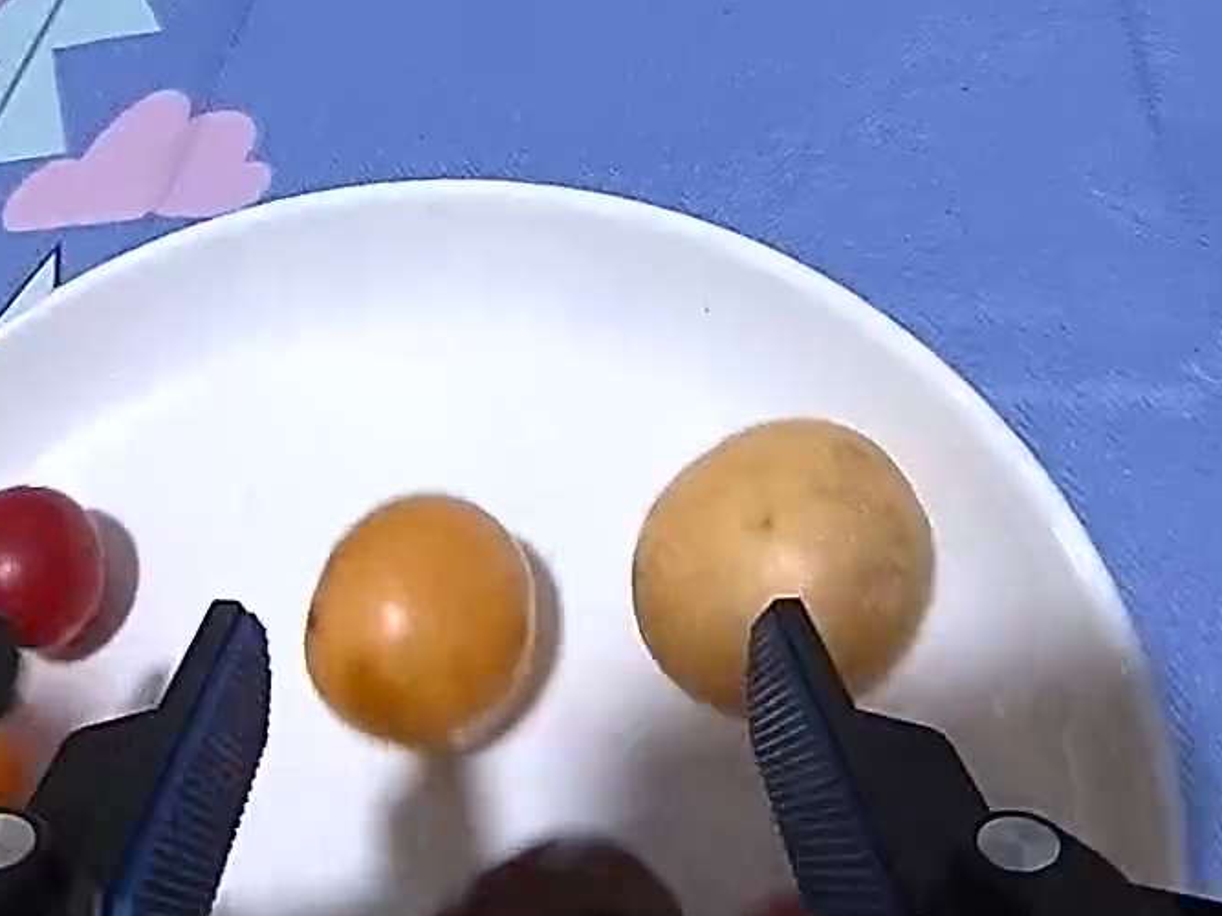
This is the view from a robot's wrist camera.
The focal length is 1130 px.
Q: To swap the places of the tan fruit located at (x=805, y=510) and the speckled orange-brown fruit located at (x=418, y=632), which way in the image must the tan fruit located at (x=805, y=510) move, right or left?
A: left
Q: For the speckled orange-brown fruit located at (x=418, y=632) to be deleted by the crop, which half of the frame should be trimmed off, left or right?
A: left
